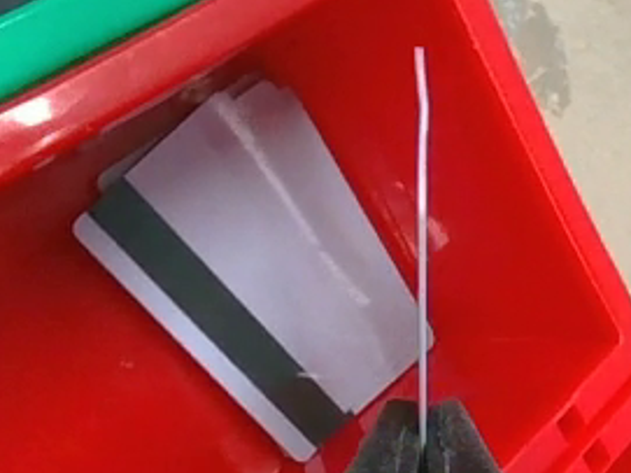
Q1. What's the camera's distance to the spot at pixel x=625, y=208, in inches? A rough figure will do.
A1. 13

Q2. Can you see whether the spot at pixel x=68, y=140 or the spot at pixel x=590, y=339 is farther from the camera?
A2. spot at pixel x=590, y=339

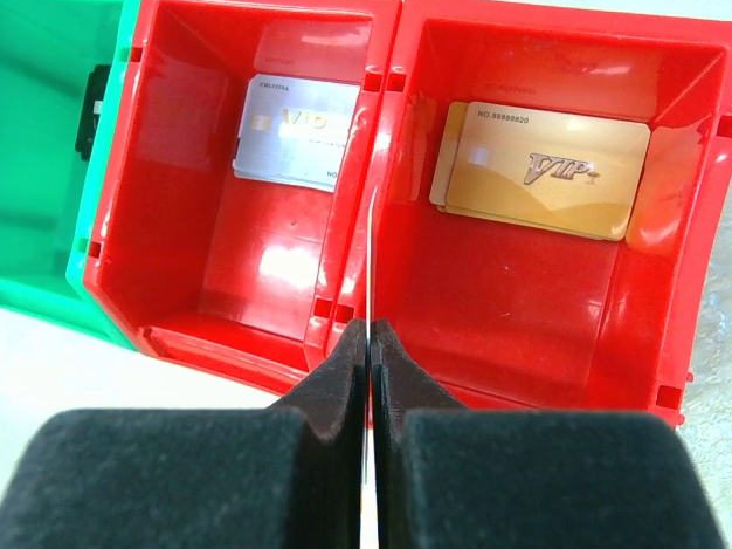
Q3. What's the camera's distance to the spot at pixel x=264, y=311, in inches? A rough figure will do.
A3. 10

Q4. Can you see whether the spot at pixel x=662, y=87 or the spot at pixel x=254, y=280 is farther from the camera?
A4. spot at pixel x=254, y=280

